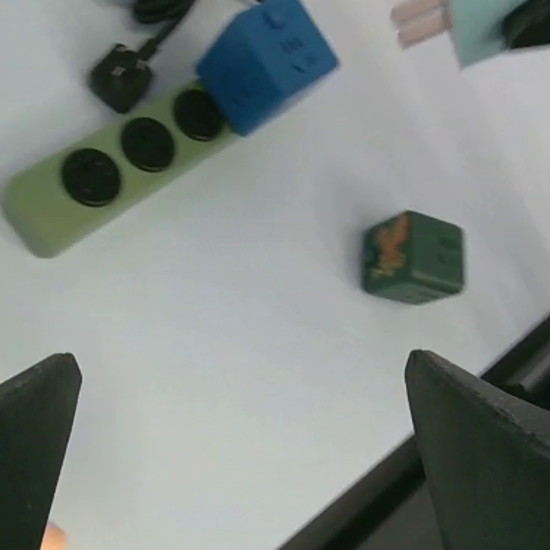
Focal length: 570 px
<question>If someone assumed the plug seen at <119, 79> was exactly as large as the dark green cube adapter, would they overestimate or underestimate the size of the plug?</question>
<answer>overestimate</answer>
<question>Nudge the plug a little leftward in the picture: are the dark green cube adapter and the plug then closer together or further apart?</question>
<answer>further apart</answer>
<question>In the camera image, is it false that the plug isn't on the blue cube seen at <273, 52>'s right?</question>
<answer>no</answer>
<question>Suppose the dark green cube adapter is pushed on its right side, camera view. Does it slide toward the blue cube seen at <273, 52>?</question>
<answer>yes</answer>
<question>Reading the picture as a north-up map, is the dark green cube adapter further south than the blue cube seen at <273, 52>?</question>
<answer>yes</answer>
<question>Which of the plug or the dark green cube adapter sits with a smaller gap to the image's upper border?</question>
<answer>the plug</answer>
